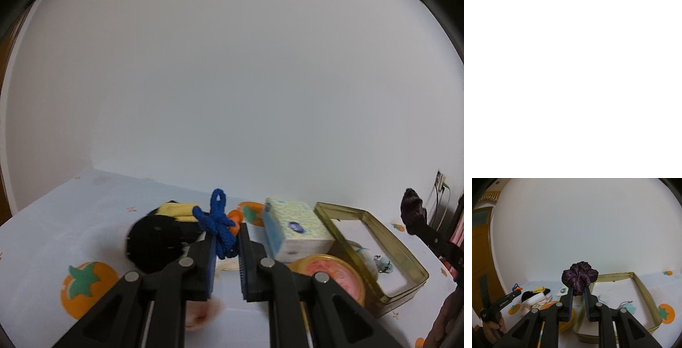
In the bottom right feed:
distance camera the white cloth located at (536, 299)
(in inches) Depth: 12.7 inches.
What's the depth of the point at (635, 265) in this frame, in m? I'd estimate 0.347 metres.
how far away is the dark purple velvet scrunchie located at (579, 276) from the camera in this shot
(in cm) It's about 12.5 centimetres away.
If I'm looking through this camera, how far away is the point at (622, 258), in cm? It's 35.2 centimetres away.
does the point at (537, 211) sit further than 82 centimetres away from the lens Nope.
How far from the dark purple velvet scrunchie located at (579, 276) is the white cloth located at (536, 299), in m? Around 0.309 metres.
